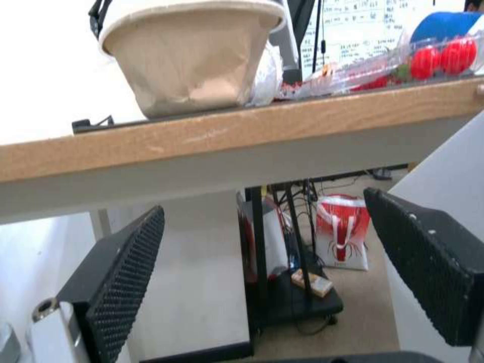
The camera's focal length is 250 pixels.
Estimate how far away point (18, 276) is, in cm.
85.5
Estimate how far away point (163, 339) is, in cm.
93.8
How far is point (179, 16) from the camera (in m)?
0.189
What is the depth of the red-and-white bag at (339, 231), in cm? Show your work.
Physical size ≈ 25.8 cm
Opposite edges: (317, 231), (366, 232)
Size in pixels = √((366 − 317)² + (232 − 231)²) = 49 px
Distance = focal length × physical size / size in pixels = 250 × 25.8 / 49 = 131.6 cm
